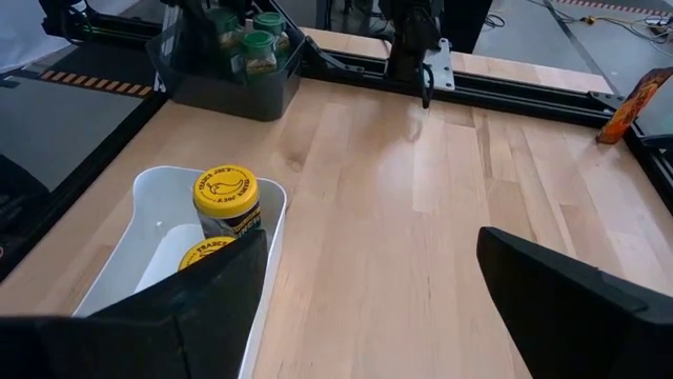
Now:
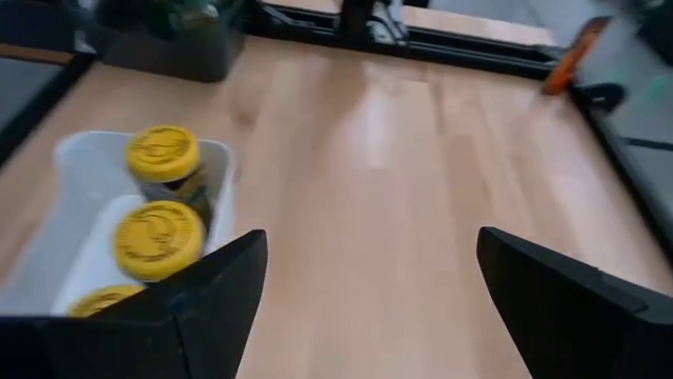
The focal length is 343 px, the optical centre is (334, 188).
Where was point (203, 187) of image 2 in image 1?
[256, 223]
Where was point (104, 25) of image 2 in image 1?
[179, 71]
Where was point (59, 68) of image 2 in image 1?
[139, 102]
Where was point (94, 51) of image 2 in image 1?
[168, 91]
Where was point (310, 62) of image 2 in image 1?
[359, 105]
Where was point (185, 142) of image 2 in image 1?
[245, 182]
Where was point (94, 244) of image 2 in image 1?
[154, 268]
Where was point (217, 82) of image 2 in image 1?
[272, 121]
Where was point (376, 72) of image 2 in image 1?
[423, 115]
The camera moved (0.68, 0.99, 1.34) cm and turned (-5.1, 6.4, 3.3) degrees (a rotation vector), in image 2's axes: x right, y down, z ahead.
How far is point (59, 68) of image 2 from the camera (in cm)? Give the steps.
Same point in image 1: (139, 102)
Lens distortion: small
With the camera's turn undone = (139, 102) rotated by (5.1, -6.4, -3.3) degrees = (72, 75)
Disparity in x = 72 − 59 = 13 px
Pixels from centre = 72 − 334 = -262 px
Depth = (focal length × move right − pixels from centre × move ahead) ÷ disparity = (343 × 0.68 − (-262) × 1.34) ÷ 13 = (233.24 − (-351.08)) ÷ 13 = 584.32 ÷ 13 = 44.9 cm
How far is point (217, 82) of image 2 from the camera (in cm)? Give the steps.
Same point in image 1: (272, 121)
Lens distortion: small
With the camera's turn undone = (272, 121) rotated by (5.1, -6.4, -3.3) degrees = (225, 91)
Disparity in y = 91 − 82 = 9 px, too small to triangulate
Depth ≈ 46.4 cm
